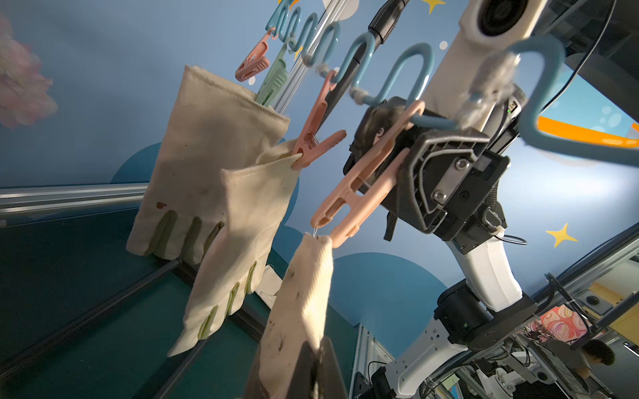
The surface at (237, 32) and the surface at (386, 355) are 1.023m apart.
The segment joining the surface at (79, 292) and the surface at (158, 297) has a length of 0.115m.
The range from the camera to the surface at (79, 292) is 0.368m.
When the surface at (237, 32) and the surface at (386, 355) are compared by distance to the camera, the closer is the surface at (237, 32).
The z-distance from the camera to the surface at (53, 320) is 0.325m.
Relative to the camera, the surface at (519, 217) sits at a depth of 0.672m.
